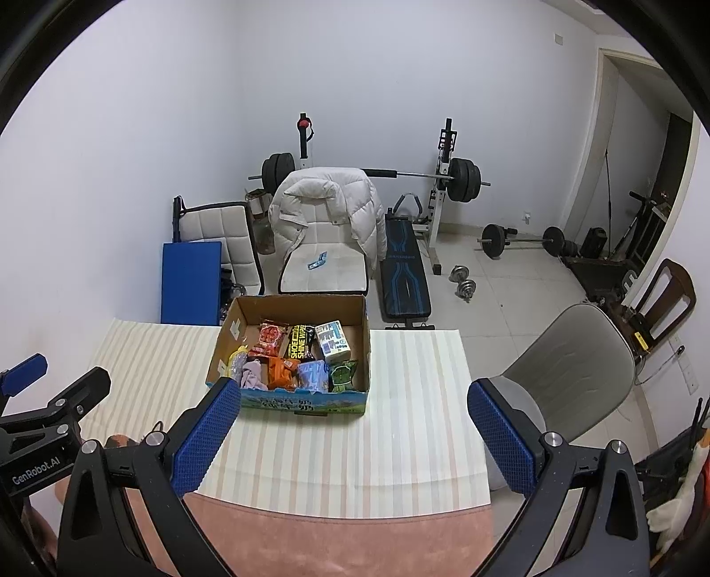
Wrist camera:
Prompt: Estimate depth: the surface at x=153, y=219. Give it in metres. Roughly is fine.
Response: 1.05 metres

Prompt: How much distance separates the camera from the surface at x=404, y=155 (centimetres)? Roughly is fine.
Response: 208 centimetres

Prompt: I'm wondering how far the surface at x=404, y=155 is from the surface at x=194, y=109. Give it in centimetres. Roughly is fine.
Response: 169 centimetres

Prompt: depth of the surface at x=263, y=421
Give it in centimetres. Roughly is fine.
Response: 57 centimetres

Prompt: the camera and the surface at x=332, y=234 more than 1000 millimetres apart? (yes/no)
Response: yes

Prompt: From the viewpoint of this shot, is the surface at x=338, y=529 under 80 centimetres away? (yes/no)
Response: yes

